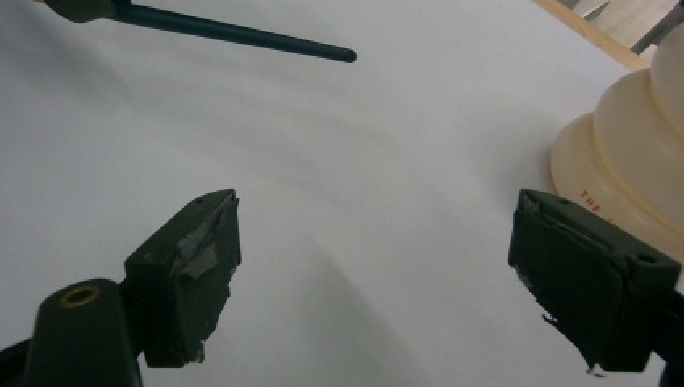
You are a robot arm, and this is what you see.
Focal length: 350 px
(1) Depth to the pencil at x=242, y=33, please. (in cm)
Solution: 14.3 centimeters.
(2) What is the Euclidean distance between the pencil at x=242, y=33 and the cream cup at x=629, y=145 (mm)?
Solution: 181 millimeters.
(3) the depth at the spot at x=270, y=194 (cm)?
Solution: 16.4 centimeters.
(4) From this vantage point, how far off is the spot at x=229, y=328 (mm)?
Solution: 131 millimeters.
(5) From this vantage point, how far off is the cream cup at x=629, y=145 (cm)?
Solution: 16.2 centimeters.
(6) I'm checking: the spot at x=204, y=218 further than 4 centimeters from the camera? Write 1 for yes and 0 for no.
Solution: 1
